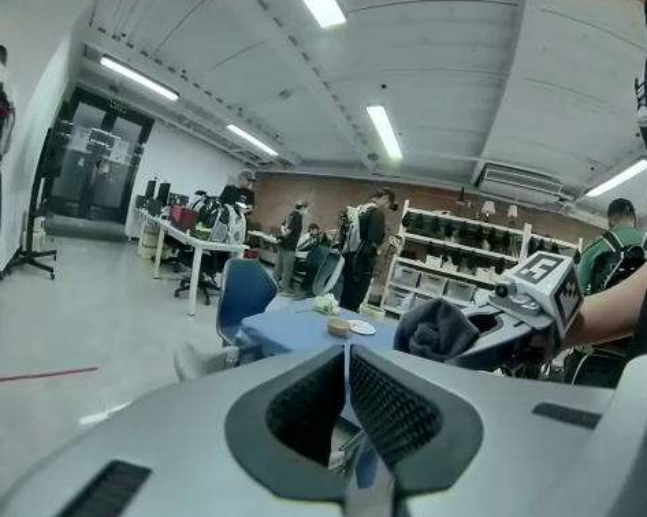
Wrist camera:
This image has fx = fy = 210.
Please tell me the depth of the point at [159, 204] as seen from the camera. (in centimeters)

258.5

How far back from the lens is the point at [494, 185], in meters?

2.731

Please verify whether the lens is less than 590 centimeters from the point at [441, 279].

yes

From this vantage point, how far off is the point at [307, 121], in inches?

126.0

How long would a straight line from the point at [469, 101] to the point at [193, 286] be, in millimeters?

3593

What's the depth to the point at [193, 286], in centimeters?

189.3

